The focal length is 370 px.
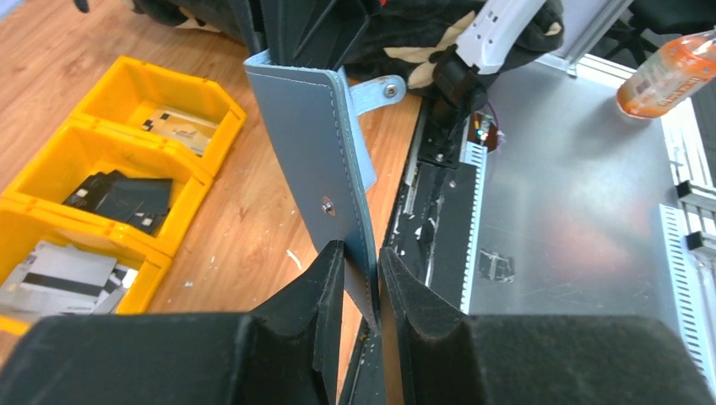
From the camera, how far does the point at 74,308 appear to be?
1.346 feet

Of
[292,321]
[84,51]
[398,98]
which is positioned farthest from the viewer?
[84,51]

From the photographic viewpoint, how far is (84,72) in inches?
22.58

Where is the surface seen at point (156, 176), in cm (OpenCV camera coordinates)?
(-29.3, -4.2, 51.0)

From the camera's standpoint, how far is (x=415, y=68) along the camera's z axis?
592mm

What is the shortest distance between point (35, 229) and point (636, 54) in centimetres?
281.1

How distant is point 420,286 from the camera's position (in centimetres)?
10.1

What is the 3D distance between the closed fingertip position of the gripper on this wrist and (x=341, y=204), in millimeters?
29

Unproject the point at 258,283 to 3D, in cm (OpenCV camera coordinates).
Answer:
(-13.8, 10.1, 47.4)

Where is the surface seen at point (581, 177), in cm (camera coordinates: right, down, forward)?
(39.3, -5.2, 65.5)

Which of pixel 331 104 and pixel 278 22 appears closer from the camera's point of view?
pixel 331 104

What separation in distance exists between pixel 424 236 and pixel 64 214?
0.445m

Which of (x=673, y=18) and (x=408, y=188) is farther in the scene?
(x=673, y=18)

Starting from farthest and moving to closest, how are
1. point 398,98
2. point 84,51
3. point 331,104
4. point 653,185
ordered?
point 653,185, point 84,51, point 398,98, point 331,104

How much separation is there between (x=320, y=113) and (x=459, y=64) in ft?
1.534

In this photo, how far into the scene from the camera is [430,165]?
60.7cm

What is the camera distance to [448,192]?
1.925 feet

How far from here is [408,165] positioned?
60.2 cm

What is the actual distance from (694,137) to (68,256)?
1.122 metres

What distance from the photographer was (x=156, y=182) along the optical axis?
50.1 centimetres

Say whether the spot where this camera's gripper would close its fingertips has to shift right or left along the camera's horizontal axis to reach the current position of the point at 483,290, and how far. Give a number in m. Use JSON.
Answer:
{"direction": "right", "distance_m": 0.171}

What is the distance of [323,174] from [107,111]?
51.6cm

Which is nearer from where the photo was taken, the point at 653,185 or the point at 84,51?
the point at 84,51

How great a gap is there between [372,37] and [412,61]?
0.248 ft

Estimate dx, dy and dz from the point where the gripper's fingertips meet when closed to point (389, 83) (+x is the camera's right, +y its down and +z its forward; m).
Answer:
(0.019, -0.106, 0.112)

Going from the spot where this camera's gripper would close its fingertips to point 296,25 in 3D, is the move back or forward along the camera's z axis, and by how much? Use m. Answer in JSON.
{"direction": "forward", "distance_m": 0.022}

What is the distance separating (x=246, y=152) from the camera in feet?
1.834
